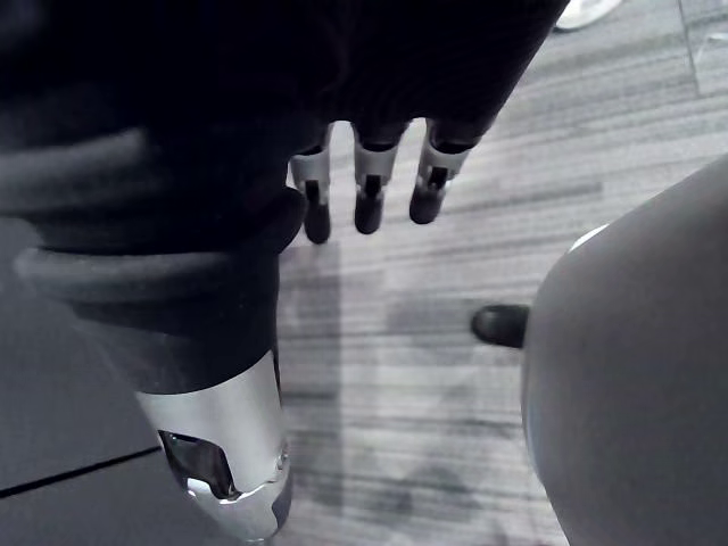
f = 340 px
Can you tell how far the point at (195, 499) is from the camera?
68 millimetres.

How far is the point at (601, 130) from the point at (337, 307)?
503 millimetres.

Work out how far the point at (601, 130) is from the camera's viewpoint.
518 millimetres.

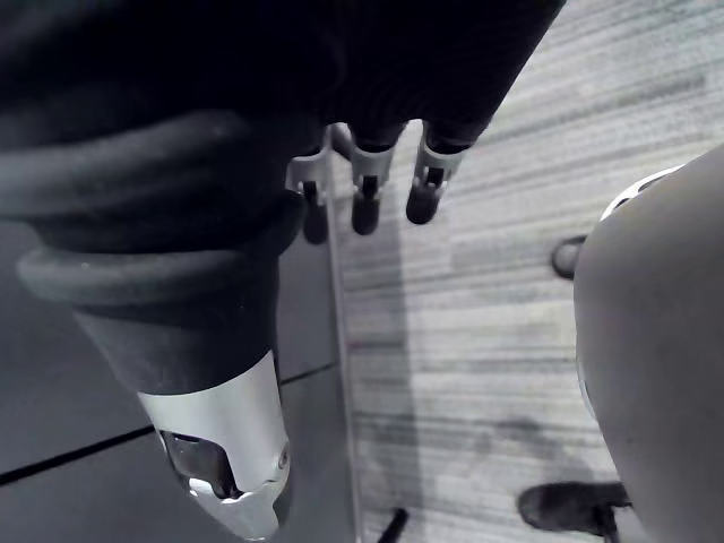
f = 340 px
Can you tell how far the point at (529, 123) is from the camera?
506 millimetres.

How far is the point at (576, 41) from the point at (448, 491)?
708 millimetres.

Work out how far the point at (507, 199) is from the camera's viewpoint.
522 millimetres.

